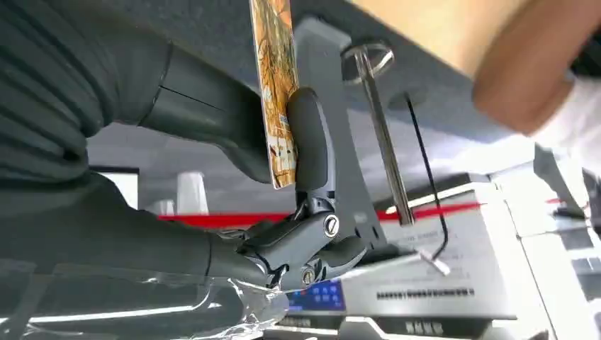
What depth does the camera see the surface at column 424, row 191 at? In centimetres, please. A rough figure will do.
approx. 545 centimetres
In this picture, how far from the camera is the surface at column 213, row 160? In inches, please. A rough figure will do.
approx. 108 inches
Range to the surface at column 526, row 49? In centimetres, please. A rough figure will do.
approx. 40 centimetres
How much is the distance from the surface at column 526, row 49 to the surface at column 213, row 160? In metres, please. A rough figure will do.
approx. 2.57 metres
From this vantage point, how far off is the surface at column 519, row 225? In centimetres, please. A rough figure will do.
approx. 530 centimetres
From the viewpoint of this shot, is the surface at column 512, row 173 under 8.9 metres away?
yes
